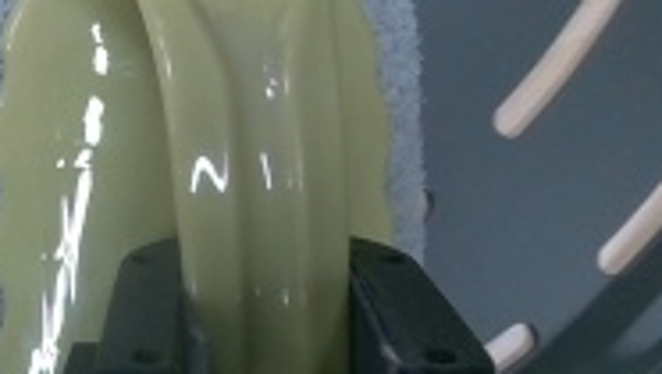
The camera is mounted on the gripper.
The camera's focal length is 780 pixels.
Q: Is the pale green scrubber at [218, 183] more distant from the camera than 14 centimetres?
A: no
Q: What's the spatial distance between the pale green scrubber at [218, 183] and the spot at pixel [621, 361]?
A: about 13.3 centimetres
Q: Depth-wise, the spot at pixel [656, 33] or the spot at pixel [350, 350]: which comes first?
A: the spot at pixel [350, 350]
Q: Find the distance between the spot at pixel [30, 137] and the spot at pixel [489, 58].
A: about 11.2 centimetres
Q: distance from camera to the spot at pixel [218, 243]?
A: about 8.9 centimetres
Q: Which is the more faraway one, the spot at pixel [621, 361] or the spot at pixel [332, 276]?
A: the spot at pixel [621, 361]
